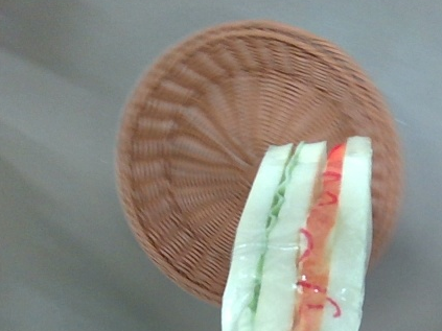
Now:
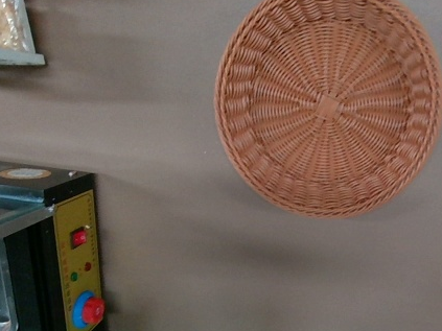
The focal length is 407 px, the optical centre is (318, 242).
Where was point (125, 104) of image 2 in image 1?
[27, 66]
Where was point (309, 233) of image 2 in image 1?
[190, 304]
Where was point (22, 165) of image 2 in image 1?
out of view
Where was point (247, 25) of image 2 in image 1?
[193, 43]
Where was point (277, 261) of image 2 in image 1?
[141, 319]
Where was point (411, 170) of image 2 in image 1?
hidden
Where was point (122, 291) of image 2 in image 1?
out of view
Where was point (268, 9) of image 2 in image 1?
[224, 37]
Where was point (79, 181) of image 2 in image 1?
out of view
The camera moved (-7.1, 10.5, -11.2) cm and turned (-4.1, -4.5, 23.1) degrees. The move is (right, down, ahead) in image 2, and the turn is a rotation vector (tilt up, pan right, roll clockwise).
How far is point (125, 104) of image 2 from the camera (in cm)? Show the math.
Same point in image 1: (27, 66)
Lens distortion: small
With the camera's turn undone = (27, 66) rotated by (4.1, 4.5, -23.1) degrees = (18, 162)
Parallax in x = 18 − 125 = -107 px
Pixels from centre = 18 − 318 = -300 px
Depth = (focal length × move right − pixels from centre × move ahead) / parallax = (407 × (-7.1) − (-300) × (-11.2)) / (-107) = (-2889.7 − 3360) / (-107) = -6249.7 / (-107) = 58.4 cm
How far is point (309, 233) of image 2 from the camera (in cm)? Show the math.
Same point in image 1: (190, 304)
Lens distortion: small
With the camera's turn undone = (190, 304) rotated by (4.1, 4.5, -23.1) degrees = (252, 312)
Parallax in y = 312 − 233 = 79 px
Pixels from centre = 312 − 242 = 70 px
Depth = (focal length × move down − pixels from centre × move ahead) / parallax = (407 × 10.5 − 70 × (-11.2)) / 79 = (4273.5 − (-784)) / 79 = 5057.5 / 79 = 64.0 cm
